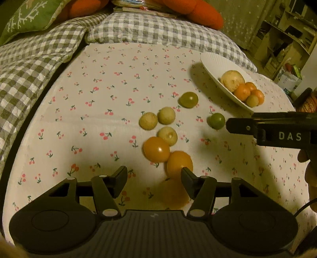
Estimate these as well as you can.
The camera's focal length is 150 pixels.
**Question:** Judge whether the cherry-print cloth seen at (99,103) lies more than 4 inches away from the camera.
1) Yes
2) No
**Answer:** 1) Yes

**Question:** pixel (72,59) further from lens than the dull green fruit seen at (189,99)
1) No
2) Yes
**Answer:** 2) Yes

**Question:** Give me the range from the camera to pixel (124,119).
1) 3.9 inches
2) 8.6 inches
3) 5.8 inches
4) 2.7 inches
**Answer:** 2) 8.6 inches

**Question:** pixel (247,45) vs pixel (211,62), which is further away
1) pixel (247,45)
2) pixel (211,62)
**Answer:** 1) pixel (247,45)

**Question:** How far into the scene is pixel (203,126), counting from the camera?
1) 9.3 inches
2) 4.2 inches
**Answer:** 1) 9.3 inches

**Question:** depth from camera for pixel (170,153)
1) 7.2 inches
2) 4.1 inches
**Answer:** 1) 7.2 inches

